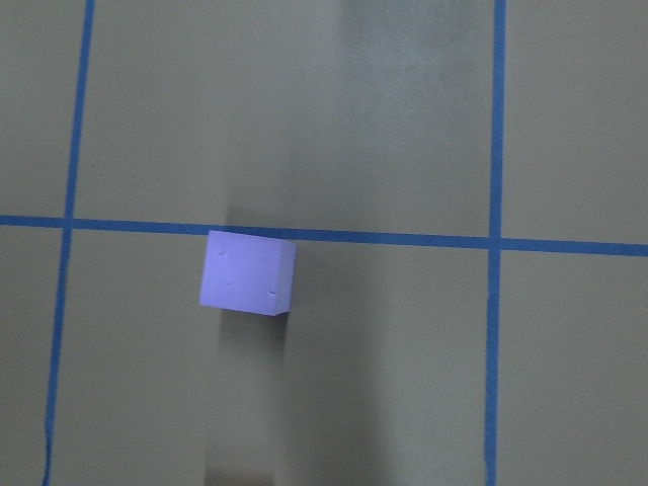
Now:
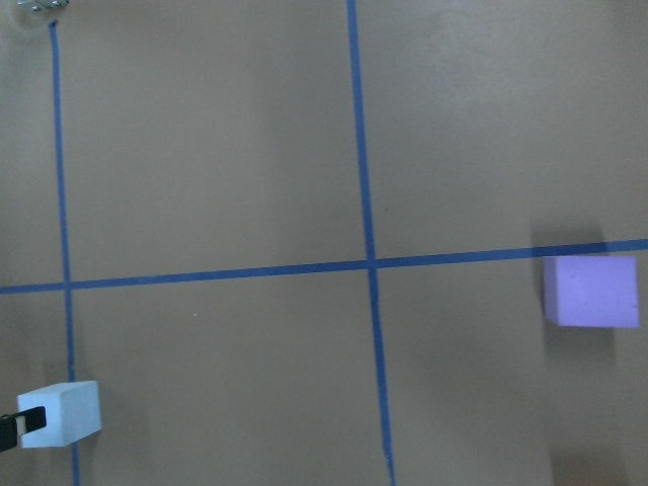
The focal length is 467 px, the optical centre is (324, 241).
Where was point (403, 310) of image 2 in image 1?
[90, 277]
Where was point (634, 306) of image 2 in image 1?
[273, 292]
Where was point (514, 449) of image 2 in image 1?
[174, 438]
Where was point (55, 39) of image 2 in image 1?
out of view
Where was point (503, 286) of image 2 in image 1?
[192, 262]
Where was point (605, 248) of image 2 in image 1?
[294, 235]
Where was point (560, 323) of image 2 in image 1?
[202, 303]
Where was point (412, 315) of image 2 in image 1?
[98, 283]
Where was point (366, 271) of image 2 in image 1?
[61, 230]
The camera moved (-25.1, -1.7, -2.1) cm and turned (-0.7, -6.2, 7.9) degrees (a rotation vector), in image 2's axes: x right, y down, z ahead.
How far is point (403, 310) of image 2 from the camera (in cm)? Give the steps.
Same point in image 1: (90, 277)
Lens distortion: small
With the camera's turn undone = (90, 277) rotated by (0.7, 6.2, -7.9) degrees = (157, 297)
Shift in x = 157 - 403 = -246 px
Pixels from centre = 157 - 324 = -167 px
Depth = (focal length × move right - pixels from centre × move ahead) / shift = (467 × (-25.1) - (-167) × (-2.1)) / (-246) = (-11721.7 - 350.7) / (-246) = -12072.4 / (-246) = 49.1 cm
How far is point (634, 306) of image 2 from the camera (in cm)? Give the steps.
Same point in image 1: (273, 292)
Lens distortion: small
With the camera's turn undone = (273, 292) rotated by (0.7, 6.2, -7.9) degrees = (331, 289)
Shift in x = 331 - 634 = -303 px
Pixels from centre = 331 - 324 = 7 px
Depth = (focal length × move right - pixels from centre × move ahead) / shift = (467 × (-25.1) - 7 × (-2.1)) / (-303) = (-11721.7 - (-14.7)) / (-303) = -11707 / (-303) = 38.6 cm
